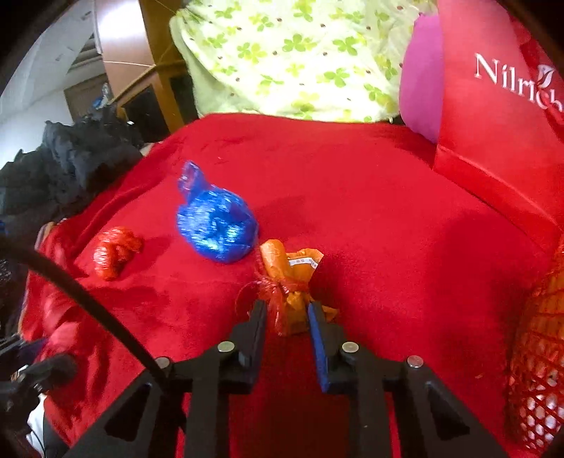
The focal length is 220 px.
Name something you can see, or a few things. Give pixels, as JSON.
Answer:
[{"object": "red mesh basket", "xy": [539, 369]}]

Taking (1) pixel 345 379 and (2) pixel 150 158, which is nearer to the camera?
(1) pixel 345 379

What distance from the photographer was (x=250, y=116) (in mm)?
553

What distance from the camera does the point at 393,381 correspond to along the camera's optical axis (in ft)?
0.208

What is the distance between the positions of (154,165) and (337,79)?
0.674 m

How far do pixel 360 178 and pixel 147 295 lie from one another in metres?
0.300

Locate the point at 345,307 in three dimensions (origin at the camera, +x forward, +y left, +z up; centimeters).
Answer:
(15.1, -4.4, -4.3)

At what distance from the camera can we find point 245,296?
177 mm

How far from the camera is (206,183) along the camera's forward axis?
0.211m

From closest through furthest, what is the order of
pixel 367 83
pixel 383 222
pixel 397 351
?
1. pixel 397 351
2. pixel 383 222
3. pixel 367 83

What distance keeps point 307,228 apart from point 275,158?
0.218 meters

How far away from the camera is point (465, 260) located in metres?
0.147

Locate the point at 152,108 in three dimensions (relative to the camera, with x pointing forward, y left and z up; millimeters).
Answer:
(724, 629, 664)

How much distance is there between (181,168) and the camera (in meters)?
0.502

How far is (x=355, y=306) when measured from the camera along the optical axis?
0.150 metres

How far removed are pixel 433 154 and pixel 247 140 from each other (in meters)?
0.433

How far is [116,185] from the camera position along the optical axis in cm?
50.4
